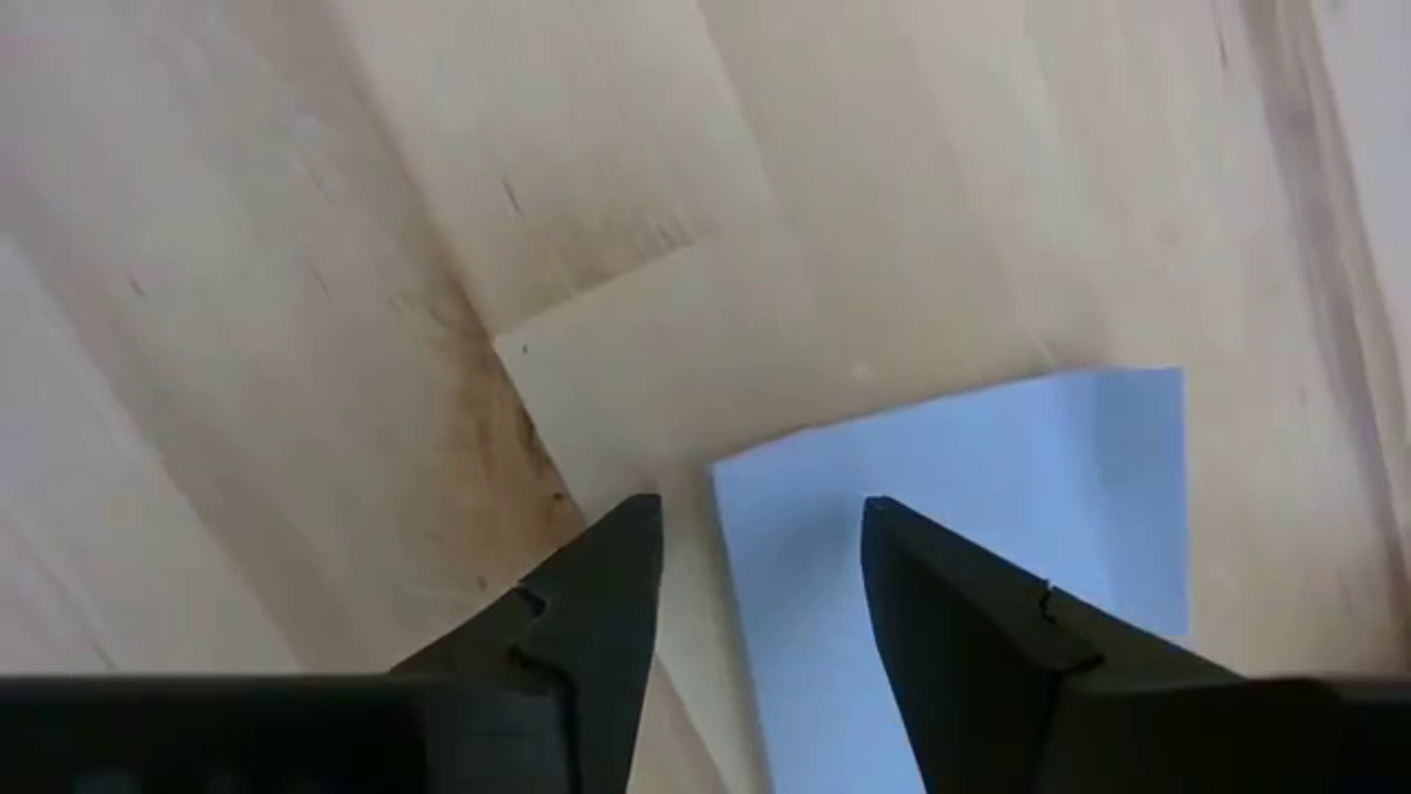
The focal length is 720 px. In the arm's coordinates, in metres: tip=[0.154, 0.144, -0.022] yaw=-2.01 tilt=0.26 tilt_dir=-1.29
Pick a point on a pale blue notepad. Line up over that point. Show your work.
Pale blue notepad: pixel (1059, 497)
Spot straight below the gripper: (769, 521)
Error right in the image: about 0.043 m
Error up in the image: about 0.004 m
Image right, in the arm's axes = (cos(yaw), sin(yaw)) = (cos(-2.01), sin(-2.01)) = (-0.425, -0.905)
Image up, in the arm's axes = (-sin(yaw), cos(yaw)) = (0.905, -0.425)
Move = error right * image right + error up * image up = 0.043 * (-0.425, -0.905) + 0.004 * (0.905, -0.425) = (-0.015, -0.041) m
Target = tip + move = (0.154, 0.144) + (-0.015, -0.041) = (0.139, 0.103) m
Length of the move = sqrt((-0.015)^2 + (-0.041)^2) = 0.044 m
Lined up to begin with (within 0.02 m)? 0.044 >= 0.02, so no
